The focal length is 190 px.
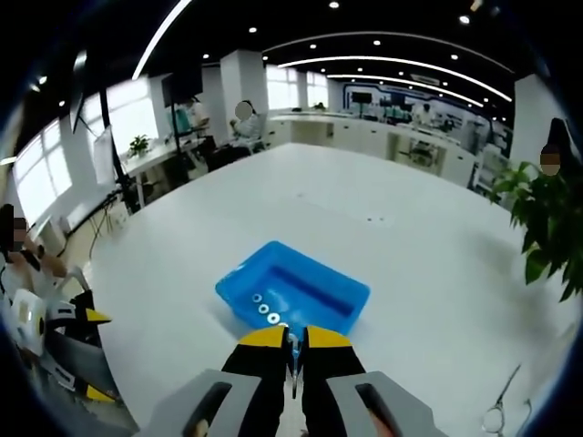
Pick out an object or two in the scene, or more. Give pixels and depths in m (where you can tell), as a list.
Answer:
- container (314, 289): 0.280 m
- white table (182, 247): 0.376 m
- tweezers (294, 359)

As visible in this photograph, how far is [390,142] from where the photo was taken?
215.1 centimetres

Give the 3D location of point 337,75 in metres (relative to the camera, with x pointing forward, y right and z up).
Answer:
(4.813, 1.519, 5.471)

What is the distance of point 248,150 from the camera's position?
6.678 feet

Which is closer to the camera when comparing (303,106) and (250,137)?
(250,137)

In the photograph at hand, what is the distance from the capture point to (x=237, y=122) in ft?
6.570

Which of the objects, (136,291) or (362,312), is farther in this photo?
(136,291)

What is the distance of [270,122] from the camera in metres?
2.992

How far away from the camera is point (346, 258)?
0.334m

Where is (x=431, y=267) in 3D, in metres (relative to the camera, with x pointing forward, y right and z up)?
(0.297, 0.264, -0.063)

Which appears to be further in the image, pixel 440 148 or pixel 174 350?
pixel 440 148

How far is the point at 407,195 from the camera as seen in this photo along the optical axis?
1.702 ft

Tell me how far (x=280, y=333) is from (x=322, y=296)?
0.189 m

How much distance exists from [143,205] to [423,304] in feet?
7.187

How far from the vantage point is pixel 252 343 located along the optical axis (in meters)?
0.079

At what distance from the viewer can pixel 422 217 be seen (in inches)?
16.76

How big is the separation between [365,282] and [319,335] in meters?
0.225

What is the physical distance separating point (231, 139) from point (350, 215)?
231.8cm
